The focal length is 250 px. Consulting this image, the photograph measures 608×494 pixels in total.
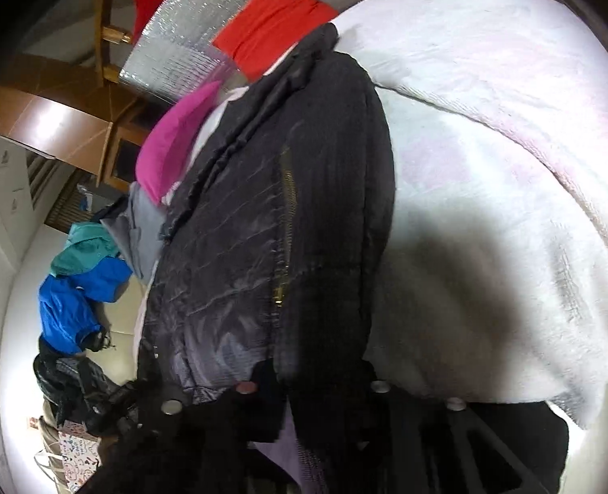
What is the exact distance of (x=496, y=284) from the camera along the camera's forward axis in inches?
2.79

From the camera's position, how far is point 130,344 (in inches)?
24.98

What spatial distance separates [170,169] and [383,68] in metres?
0.633

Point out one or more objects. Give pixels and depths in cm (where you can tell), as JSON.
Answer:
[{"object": "jacket", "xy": [264, 232]}, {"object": "blanket", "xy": [506, 192], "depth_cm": 7.4}]

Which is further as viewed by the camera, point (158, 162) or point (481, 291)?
point (158, 162)

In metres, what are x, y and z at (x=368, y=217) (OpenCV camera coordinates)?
(0.029, -0.014, 0.111)

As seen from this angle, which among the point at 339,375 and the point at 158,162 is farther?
the point at 158,162

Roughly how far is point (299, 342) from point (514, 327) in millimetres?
84

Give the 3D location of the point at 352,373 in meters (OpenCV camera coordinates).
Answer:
(0.019, 0.048, 0.085)

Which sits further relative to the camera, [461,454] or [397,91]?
[397,91]

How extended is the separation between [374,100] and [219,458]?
193 mm

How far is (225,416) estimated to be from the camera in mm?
62

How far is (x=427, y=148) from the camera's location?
109 millimetres

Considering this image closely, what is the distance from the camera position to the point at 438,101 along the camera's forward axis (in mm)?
107

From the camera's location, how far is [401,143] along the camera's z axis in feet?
0.400

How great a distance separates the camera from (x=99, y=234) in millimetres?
745

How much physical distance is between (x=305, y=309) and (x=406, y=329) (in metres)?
0.043

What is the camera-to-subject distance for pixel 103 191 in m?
2.692
